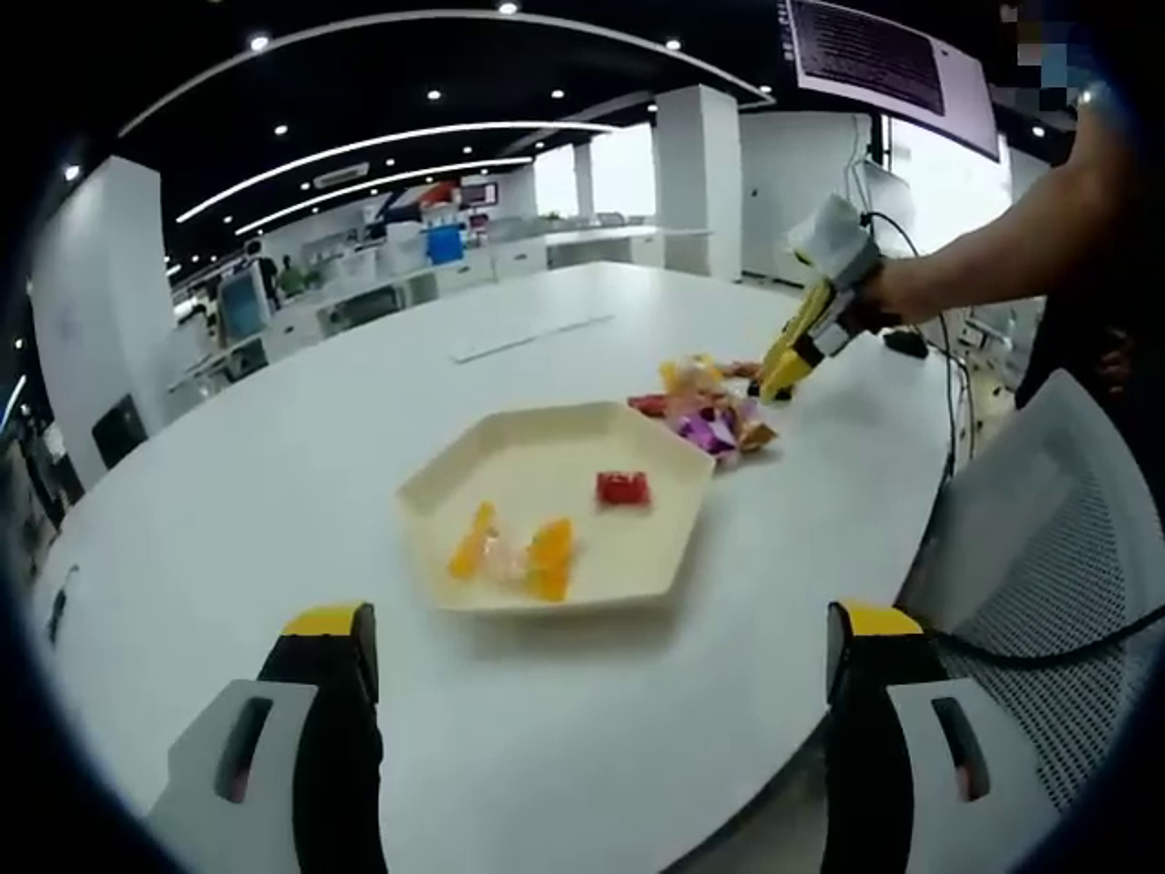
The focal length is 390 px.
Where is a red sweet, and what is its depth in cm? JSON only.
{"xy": [616, 490], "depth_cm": 26.6}
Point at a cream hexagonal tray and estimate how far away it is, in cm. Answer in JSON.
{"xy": [532, 463], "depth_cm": 31.3}
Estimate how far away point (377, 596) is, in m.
0.21
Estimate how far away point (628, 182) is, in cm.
493.7
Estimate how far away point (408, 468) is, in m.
0.33
